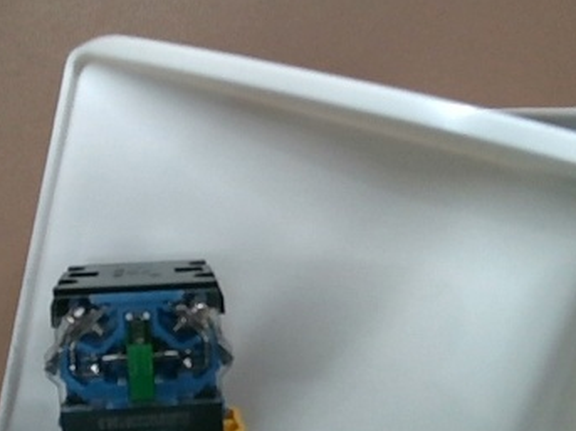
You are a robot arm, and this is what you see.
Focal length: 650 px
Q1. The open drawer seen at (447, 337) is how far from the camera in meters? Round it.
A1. 0.17 m

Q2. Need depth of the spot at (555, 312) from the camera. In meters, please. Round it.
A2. 0.18 m

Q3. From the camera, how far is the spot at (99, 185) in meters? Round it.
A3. 0.15 m

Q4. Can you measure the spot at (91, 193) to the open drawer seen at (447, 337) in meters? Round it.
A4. 0.10 m

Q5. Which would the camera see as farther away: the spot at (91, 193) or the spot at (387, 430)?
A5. the spot at (387, 430)

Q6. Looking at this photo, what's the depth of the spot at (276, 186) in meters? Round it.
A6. 0.15 m

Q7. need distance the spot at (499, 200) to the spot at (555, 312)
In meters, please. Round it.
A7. 0.04 m

